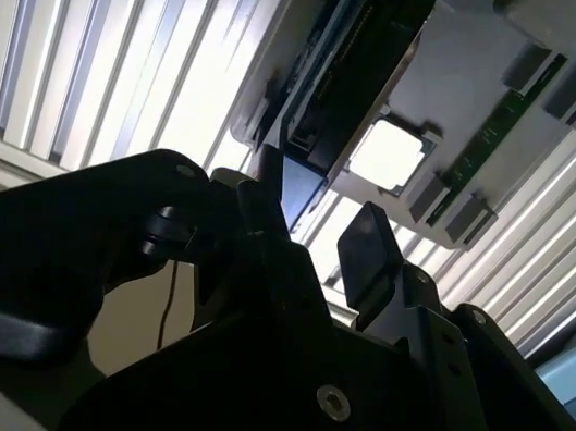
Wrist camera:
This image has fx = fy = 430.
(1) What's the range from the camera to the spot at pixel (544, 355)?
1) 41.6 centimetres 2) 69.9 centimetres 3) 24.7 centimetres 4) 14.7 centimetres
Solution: 1
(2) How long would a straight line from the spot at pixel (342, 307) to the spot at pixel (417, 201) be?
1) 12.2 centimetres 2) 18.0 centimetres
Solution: 1
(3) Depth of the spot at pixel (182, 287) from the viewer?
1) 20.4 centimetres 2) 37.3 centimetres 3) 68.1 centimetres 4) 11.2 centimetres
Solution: 2
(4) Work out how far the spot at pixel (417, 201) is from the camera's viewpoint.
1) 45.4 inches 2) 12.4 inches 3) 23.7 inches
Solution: 2
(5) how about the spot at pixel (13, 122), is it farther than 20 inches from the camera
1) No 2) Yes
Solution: 1
